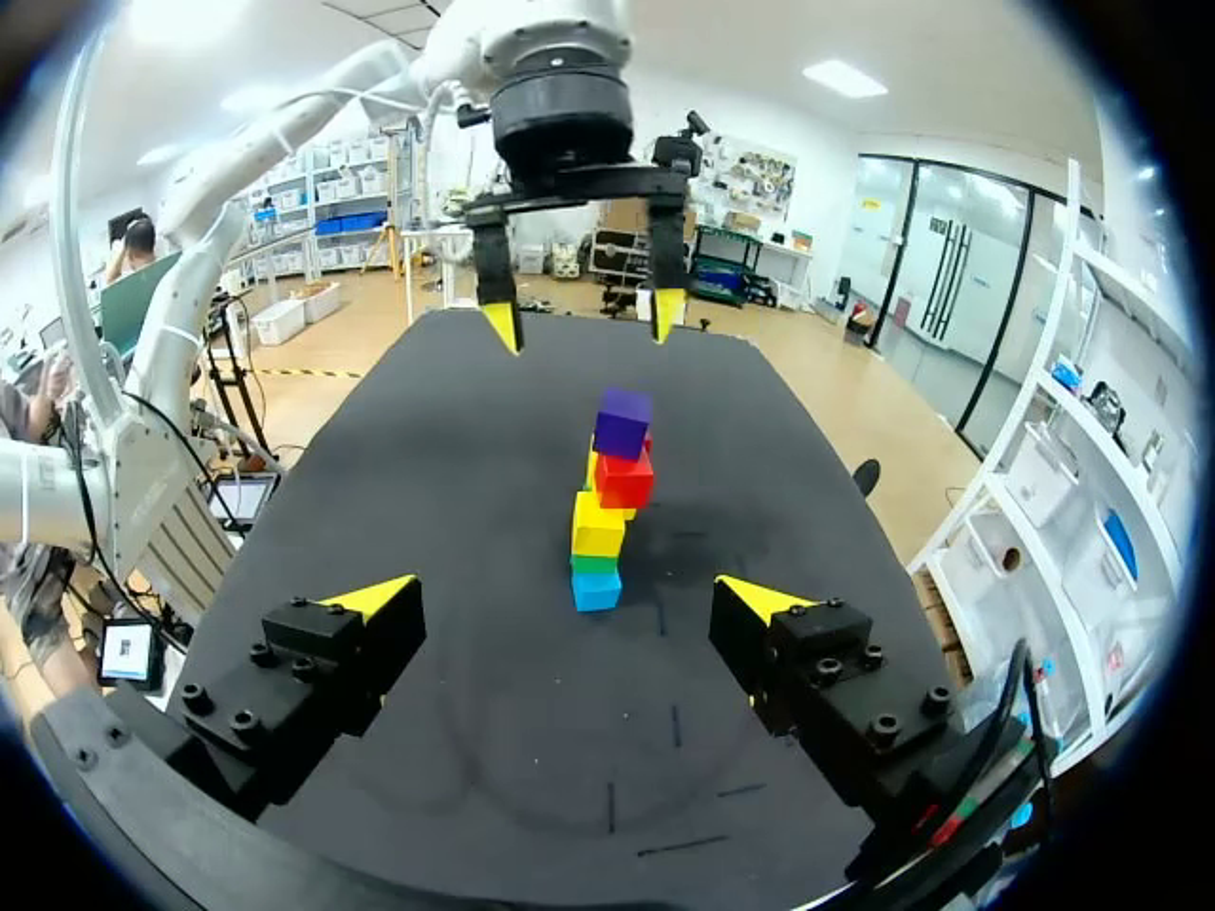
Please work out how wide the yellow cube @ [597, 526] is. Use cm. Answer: 3.1 cm
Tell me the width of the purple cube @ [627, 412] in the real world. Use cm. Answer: 3.0 cm
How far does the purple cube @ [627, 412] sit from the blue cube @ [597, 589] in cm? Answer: 12.7 cm
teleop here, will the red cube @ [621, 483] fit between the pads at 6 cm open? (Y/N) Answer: Y
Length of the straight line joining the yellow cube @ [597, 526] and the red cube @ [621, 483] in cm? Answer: 3.1 cm
